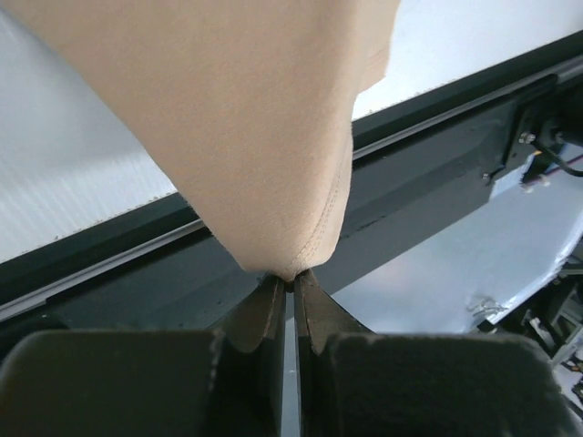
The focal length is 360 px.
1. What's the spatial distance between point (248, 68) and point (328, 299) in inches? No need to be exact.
4
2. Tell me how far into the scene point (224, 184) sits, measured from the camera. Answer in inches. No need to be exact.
5
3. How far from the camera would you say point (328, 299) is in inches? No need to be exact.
4
